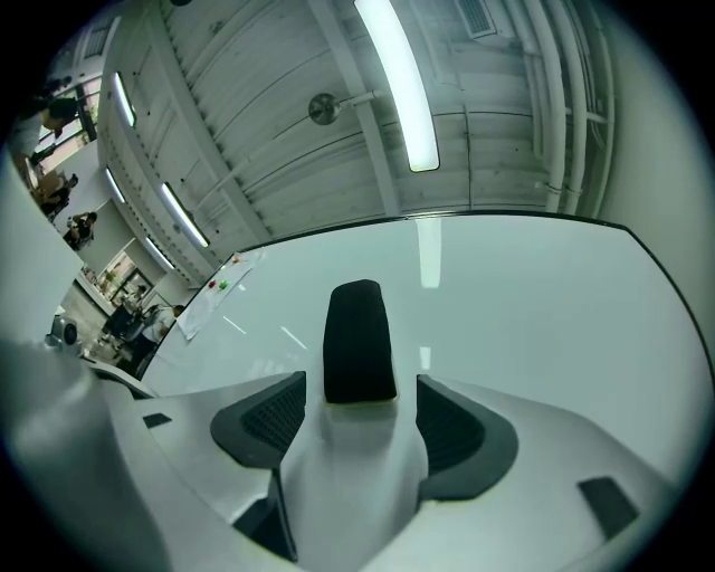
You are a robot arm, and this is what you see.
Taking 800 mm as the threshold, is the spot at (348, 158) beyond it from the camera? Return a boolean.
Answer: true
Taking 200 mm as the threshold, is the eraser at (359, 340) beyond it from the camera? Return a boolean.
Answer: false
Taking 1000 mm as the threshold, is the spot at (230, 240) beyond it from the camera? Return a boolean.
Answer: true
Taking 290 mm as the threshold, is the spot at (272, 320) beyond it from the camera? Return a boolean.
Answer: false
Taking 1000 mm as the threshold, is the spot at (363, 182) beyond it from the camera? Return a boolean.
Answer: true
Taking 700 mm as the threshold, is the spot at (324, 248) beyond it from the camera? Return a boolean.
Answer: false
